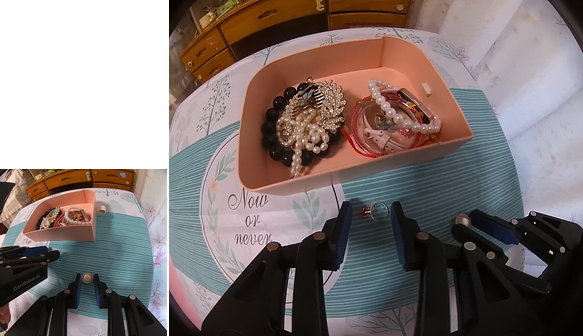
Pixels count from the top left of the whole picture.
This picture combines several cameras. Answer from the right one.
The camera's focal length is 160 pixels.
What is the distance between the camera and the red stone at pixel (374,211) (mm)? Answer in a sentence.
The estimated depth of the red stone at pixel (374,211) from the camera is 130 millimetres.
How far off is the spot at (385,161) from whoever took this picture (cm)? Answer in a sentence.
Looking through the camera, the spot at (385,161) is about 10.5 centimetres away.
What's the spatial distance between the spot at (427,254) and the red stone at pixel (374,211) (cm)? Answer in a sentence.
The Euclidean distance from the spot at (427,254) to the red stone at pixel (374,211) measures 7.1 centimetres.
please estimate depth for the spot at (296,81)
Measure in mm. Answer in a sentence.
The camera sees the spot at (296,81) at a depth of 150 millimetres.
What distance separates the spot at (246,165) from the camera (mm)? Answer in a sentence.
From the viewpoint of this photo, the spot at (246,165) is 94 millimetres away.
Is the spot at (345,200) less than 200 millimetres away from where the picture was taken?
Yes.
